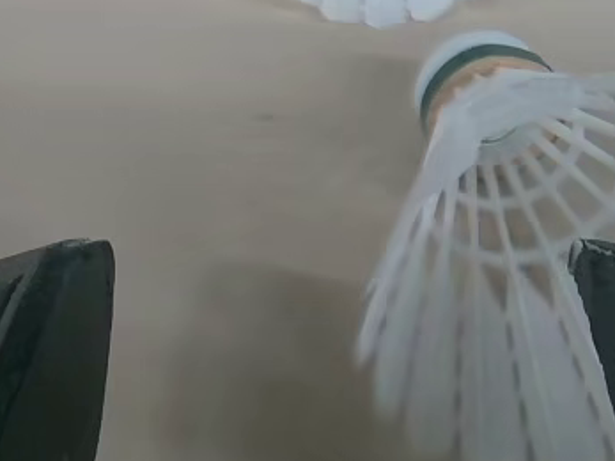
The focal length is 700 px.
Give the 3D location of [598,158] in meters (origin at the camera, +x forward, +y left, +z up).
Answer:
(0.138, -0.057, 0.014)

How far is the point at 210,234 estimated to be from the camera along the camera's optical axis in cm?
12.8

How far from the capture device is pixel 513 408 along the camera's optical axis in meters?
0.11

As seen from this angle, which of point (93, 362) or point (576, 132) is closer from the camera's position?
point (93, 362)

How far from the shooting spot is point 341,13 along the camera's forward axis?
175 millimetres

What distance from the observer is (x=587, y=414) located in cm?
10.8

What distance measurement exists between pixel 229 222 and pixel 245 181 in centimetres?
1.1

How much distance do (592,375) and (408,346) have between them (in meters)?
0.03

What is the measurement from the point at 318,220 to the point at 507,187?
0.04m

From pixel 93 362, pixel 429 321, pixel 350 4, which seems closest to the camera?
pixel 93 362

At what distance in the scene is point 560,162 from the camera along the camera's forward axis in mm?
137

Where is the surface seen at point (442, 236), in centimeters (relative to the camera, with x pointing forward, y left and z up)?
(13.2, -2.5, -0.1)

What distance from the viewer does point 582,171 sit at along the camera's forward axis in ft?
0.45

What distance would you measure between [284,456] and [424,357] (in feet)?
0.10

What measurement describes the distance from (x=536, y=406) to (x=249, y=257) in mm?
53

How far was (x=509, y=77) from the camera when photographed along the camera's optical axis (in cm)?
12.7

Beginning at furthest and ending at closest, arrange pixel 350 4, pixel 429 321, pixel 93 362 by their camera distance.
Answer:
pixel 350 4, pixel 429 321, pixel 93 362

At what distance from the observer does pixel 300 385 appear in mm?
108

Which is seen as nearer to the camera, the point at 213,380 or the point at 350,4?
the point at 213,380

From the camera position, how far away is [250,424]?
102mm

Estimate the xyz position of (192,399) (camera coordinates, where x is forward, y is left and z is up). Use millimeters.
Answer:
(104, 17, -25)
